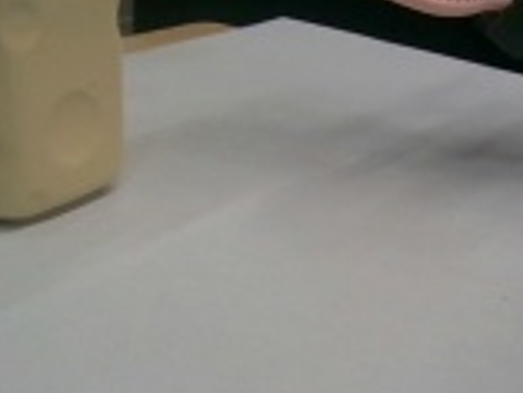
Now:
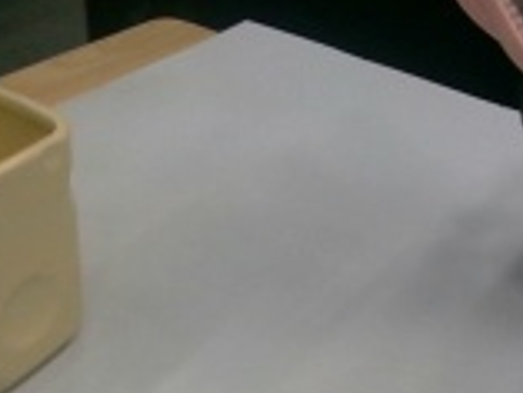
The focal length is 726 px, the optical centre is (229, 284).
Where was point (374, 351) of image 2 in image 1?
[399, 212]
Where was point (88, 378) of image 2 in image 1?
[124, 213]
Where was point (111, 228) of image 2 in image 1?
[150, 129]
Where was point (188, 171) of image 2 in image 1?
[224, 100]
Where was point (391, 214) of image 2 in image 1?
[416, 133]
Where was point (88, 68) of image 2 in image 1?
[133, 48]
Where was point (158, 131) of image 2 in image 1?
[197, 77]
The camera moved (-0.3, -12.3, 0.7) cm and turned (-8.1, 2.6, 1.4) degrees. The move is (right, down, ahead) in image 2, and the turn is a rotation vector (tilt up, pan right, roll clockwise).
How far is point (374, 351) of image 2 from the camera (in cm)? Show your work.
In image 1: (399, 212)
Lens distortion: small
With the camera's turn undone = (399, 212) rotated by (8.1, -2.6, -1.4) degrees = (365, 104)
Disparity in y = 104 - 351 = -247 px
Pixels from centre = 104 - 284 = -180 px
Depth = (focal length * move down - pixels from centre * move ahead) / disparity = (726 * (-12.3) - (-180) * 0.7) / (-247) = (-8929.8 - (-126)) / (-247) = -8803.8 / (-247) = 35.6 cm
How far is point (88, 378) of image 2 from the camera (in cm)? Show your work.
In image 1: (124, 213)
Lens distortion: small
With the camera's turn undone = (124, 213) rotated by (8.1, -2.6, -1.4) degrees = (84, 109)
Disparity in y = 109 - 378 = -269 px
Pixels from centre = 109 - 284 = -175 px
Depth = (focal length * move down - pixels from centre * move ahead) / disparity = (726 * (-12.3) - (-175) * 0.7) / (-269) = (-8929.8 - (-122.5)) / (-269) = -8807.3 / (-269) = 32.7 cm
